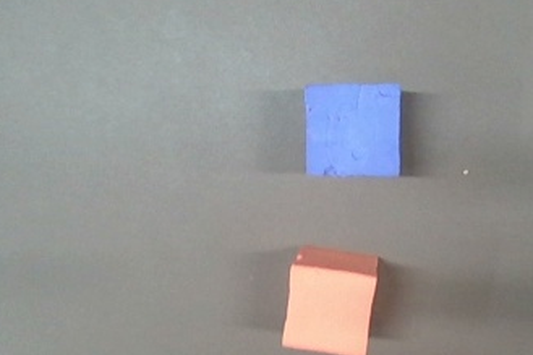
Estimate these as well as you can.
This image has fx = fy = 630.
Question: Which of the small matte orange foam-like cube near (x=331, y=281) or the block near (x=353, y=119) has the larger y coordinate if y increases upward in the image?
Answer: The block

Question: Which of the block near (x=353, y=119) or the small matte orange foam-like cube near (x=331, y=281) survives longer if the picture is cropped downward from its top?
Answer: The small matte orange foam-like cube

